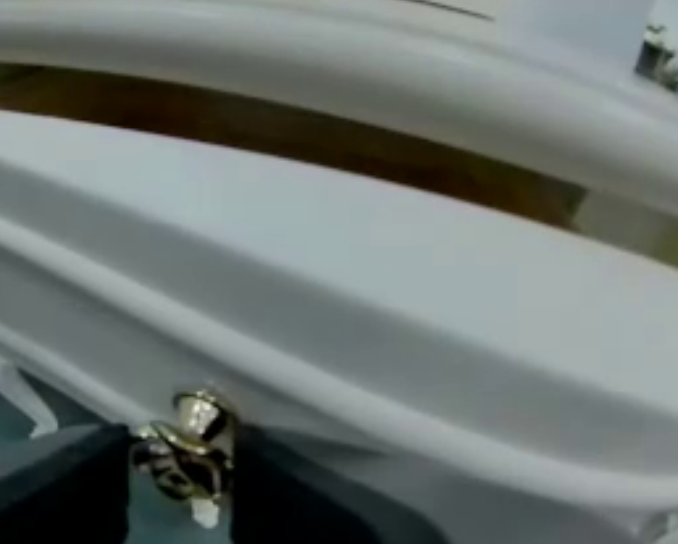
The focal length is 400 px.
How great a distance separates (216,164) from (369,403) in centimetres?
6.7

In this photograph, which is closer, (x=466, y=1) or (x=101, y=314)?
(x=101, y=314)

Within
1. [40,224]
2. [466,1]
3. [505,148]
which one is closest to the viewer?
[40,224]

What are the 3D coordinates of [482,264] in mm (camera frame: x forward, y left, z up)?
(94, -32, 1)

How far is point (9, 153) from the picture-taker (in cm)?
7.5

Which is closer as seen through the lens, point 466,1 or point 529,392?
point 529,392

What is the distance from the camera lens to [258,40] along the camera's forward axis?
0.099 meters

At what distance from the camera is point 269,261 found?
79 millimetres

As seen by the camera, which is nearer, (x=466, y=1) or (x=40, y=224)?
(x=40, y=224)

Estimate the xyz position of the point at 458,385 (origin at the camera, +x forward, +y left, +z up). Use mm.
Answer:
(84, -24, -22)

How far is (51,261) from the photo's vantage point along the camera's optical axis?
0.273 feet

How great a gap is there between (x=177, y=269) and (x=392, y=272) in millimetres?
47

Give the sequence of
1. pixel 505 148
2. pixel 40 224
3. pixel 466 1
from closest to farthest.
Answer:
pixel 40 224 → pixel 505 148 → pixel 466 1

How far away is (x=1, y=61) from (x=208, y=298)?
0.470 feet

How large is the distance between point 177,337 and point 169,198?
0.034 metres

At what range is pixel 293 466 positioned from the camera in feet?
0.270

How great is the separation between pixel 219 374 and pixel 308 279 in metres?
0.040

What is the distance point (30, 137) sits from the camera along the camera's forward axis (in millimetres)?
80

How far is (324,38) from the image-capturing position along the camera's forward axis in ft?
0.321

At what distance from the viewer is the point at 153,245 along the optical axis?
8.2 cm

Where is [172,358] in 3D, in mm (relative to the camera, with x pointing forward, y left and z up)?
(99, 43, -24)

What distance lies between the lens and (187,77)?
110 millimetres

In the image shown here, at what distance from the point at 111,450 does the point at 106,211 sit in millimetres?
60
